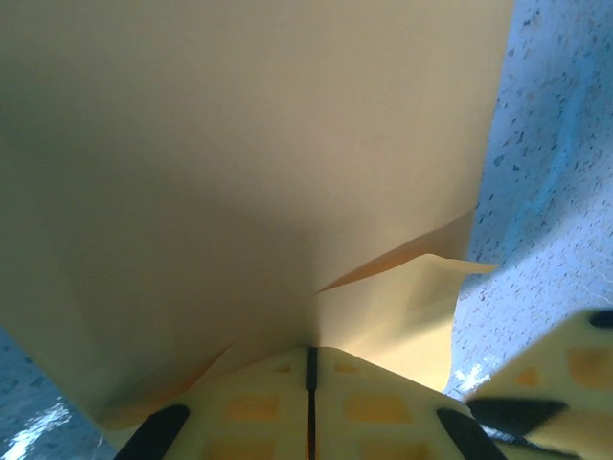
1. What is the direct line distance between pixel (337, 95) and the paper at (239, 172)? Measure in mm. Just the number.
22
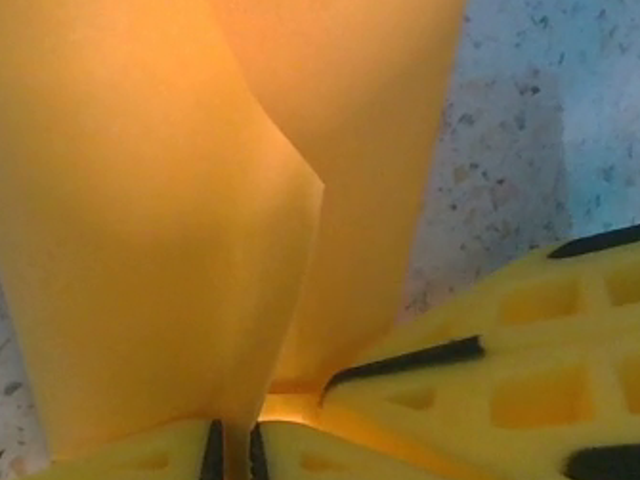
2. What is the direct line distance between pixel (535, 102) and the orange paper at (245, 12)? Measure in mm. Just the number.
54
